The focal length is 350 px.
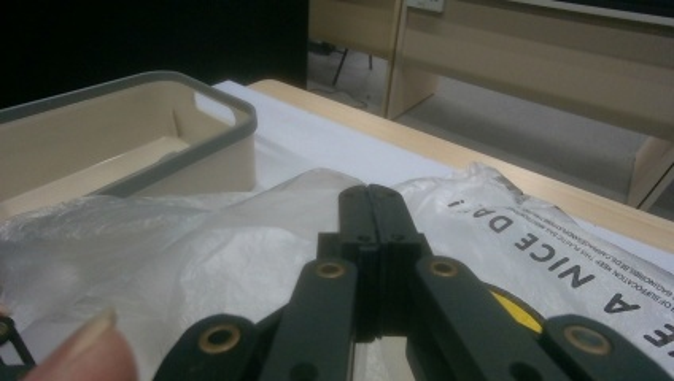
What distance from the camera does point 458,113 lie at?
2167mm

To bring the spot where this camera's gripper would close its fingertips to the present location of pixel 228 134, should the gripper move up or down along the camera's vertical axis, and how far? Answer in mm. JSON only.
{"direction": "up", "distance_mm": 59}

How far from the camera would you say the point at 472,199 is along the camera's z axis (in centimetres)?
30.5

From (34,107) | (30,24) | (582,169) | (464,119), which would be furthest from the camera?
(464,119)

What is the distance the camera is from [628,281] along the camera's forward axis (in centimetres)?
23.3

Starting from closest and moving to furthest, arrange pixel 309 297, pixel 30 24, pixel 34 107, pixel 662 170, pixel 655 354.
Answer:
pixel 309 297 < pixel 655 354 < pixel 34 107 < pixel 30 24 < pixel 662 170

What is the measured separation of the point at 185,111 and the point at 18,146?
170mm

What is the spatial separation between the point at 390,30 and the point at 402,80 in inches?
11.68

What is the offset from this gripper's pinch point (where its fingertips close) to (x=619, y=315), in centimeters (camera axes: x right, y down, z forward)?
(18.2, 7.8, 11.9)

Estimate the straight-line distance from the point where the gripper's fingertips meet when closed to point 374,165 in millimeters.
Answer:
333

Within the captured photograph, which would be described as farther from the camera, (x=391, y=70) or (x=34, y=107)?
(x=391, y=70)

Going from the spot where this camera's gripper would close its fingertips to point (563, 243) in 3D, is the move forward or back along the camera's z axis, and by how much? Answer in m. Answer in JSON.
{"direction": "forward", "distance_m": 0.125}

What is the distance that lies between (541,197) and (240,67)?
134.4 cm

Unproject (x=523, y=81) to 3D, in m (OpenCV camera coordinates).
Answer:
(0.806, -0.469, 1.480)

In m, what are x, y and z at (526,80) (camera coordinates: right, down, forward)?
(0.814, -0.473, 1.469)

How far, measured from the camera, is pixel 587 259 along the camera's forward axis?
0.230 metres

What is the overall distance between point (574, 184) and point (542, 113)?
793 mm

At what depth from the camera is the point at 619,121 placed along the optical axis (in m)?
1.349

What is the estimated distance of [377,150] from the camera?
47.1 centimetres

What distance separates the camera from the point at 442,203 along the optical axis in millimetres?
308

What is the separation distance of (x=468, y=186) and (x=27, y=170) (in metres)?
0.450

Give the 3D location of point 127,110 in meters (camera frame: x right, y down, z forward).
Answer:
(-0.256, -0.098, 0.421)

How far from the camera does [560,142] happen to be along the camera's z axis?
195.2cm

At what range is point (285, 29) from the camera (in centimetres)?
158.4

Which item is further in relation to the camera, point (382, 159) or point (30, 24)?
point (30, 24)

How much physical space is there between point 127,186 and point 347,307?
259 mm

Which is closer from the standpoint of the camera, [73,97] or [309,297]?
[309,297]
